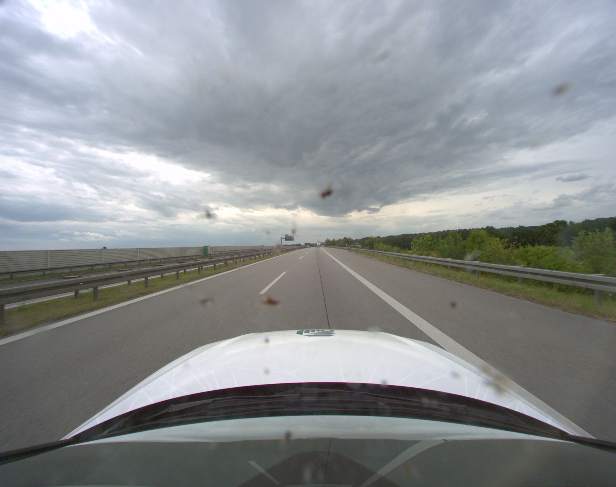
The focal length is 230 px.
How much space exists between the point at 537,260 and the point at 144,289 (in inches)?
613

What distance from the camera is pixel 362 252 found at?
109ft

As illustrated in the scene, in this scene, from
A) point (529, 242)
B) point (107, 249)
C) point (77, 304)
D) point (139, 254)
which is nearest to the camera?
point (77, 304)

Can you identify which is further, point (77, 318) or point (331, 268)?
point (331, 268)

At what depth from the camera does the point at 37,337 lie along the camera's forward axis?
4.09 meters

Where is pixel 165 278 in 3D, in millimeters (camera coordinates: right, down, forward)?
(-7117, 1751, 11194)

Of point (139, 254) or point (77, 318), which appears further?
point (139, 254)

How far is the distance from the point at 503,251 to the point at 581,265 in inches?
179

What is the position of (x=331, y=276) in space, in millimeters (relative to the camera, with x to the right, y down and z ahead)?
(914, 1607, 10860)

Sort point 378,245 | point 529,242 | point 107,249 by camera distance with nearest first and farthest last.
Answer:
point 529,242 → point 107,249 → point 378,245

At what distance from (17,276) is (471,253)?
33.0 metres

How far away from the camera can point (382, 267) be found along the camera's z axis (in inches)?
573

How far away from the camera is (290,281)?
9559 mm

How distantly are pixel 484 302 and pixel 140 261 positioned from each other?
114 ft

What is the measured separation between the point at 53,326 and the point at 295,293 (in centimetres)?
535

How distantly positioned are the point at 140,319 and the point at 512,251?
15.3m

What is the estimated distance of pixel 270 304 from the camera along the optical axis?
5898mm

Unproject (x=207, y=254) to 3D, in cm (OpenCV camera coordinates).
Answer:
(-2241, 255, 4923)

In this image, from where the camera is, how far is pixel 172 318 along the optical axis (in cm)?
497

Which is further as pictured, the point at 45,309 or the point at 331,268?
the point at 331,268

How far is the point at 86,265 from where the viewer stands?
72.4 feet

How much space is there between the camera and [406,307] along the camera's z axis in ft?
18.0

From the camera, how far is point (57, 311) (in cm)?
568
